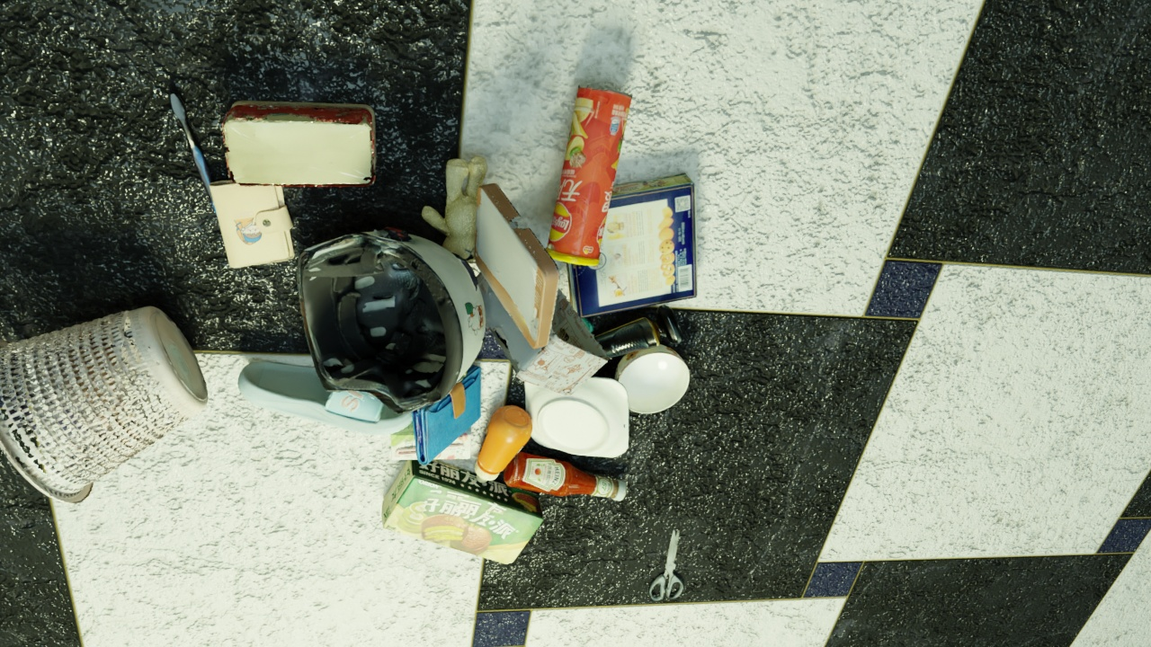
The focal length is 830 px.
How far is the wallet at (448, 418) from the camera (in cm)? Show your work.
Endpoints: (478, 366), (420, 463)
Actual size ≈ 16.4 cm
Apparent size = √((478 − 420)² + (463 − 366)²) = 113 px
Depth = focal length × actual size / apparent size = 830 × 16.4 / 113 = 120.5 cm
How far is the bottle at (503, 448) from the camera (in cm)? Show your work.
Endpoints: (515, 405), (490, 481)
Actual size ≈ 12.4 cm
Apparent size = √((515 − 490)² + (481 − 405)²) = 80 px
Depth = focal length × actual size / apparent size = 830 × 12.4 / 80 = 128.7 cm
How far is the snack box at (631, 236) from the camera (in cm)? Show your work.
Endpoints: (631, 182), (631, 308)
Actual size ≈ 17.6 cm
Apparent size = 308 − 182 = 126 px
Depth = focal length × actual size / apparent size = 830 × 17.6 / 126 = 115.9 cm
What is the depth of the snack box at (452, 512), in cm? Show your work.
Endpoints: (389, 488), (534, 533)
Actual size ≈ 24.7 cm
Apparent size = √((534 − 389)² + (533 − 488)²) = 152 px
Depth = focal length × actual size / apparent size = 830 × 24.7 / 152 = 134.9 cm
